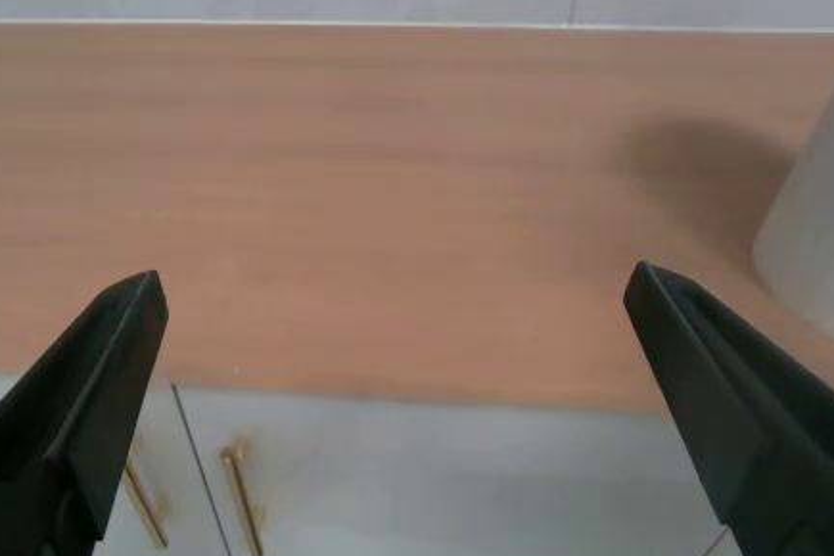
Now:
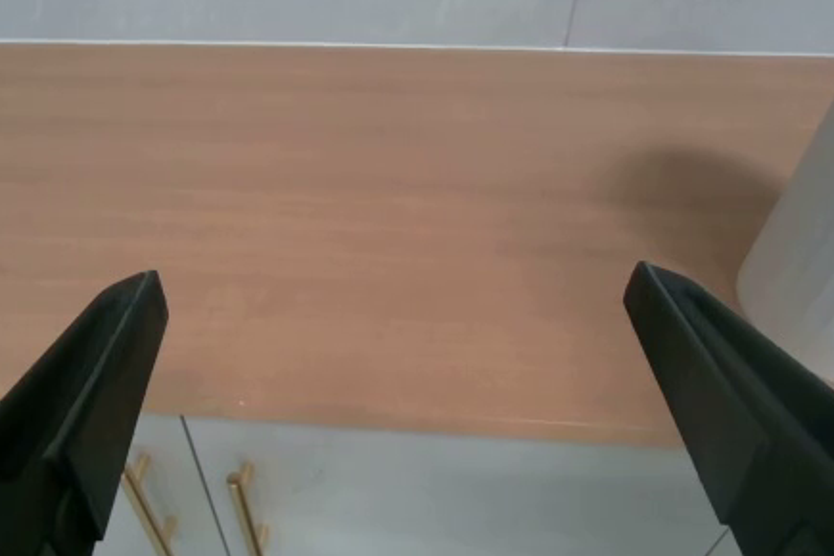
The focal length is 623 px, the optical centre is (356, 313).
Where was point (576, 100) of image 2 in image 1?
[581, 75]
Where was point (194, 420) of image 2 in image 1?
[187, 390]
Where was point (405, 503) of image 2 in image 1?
[406, 481]
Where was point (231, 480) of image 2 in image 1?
[225, 454]
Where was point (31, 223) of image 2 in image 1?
[21, 195]
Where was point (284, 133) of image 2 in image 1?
[282, 107]
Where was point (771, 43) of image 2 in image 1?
[781, 19]
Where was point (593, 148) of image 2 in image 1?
[599, 121]
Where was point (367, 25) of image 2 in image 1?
[367, 3]
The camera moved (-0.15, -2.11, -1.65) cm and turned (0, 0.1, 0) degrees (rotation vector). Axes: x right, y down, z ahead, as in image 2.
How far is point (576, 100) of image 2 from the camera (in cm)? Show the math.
Same point in image 1: (581, 75)
Lens distortion: small
With the camera's turn undone = (581, 75) rotated by (0, -0.1, 0) degrees = (580, 75)
Disparity in y = 75 - 100 = -25 px
Pixels from centre = 75 - 313 = -238 px
Depth = (focal length · move down - pixels from centre · move ahead) / disparity = (623 · (-2.11) - (-238) · (-1.65)) / (-25) = (-1314.53 - 392.7) / (-25) = -1707.23 / (-25) = 68.3 cm
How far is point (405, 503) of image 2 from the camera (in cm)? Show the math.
Same point in image 1: (406, 481)
Lens distortion: small
With the camera's turn undone = (406, 481) rotated by (0, -0.1, 0) degrees = (405, 481)
Disparity in y = 481 - 503 = -22 px
Pixels from centre = 481 - 313 = 168 px
Depth = (focal length · move down - pixels from centre · move ahead) / disparity = (623 · (-2.11) - 168 · (-1.65)) / (-22) = (-1314.53 - (-277.2)) / (-22) = -1037.33 / (-22) = 47.2 cm
